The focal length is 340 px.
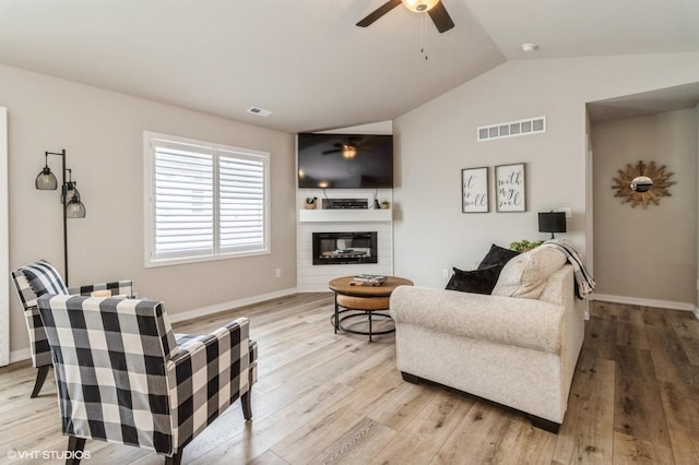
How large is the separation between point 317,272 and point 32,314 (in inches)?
144

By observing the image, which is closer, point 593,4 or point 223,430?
point 223,430

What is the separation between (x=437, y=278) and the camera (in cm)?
512

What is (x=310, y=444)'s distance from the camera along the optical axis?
1.87 meters

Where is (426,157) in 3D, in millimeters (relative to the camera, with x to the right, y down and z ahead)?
(1181, -1147, 5191)

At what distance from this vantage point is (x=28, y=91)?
3029 millimetres

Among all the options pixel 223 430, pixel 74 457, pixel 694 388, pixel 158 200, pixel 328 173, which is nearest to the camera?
pixel 74 457

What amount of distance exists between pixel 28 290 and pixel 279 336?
79.8 inches

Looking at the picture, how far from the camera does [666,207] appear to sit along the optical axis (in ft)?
14.8

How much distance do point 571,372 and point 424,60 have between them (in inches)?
135

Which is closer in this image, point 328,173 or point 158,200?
point 158,200

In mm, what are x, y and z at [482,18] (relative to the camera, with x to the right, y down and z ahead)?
(1281, -2072, 3270)

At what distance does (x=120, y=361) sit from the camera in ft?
4.81

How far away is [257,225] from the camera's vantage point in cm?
503

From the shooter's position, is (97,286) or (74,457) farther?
(97,286)

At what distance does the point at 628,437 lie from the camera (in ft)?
6.25

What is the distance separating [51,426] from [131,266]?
1954mm

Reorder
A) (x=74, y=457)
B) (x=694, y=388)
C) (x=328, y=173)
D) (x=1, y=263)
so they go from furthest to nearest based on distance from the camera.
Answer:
(x=328, y=173)
(x=1, y=263)
(x=694, y=388)
(x=74, y=457)

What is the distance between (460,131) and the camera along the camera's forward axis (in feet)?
15.9

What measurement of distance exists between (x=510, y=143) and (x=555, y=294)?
2.95 meters

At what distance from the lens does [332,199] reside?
5.51 meters

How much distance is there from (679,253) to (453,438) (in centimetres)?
459

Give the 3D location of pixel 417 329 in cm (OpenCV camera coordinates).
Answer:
(49, 70, 244)
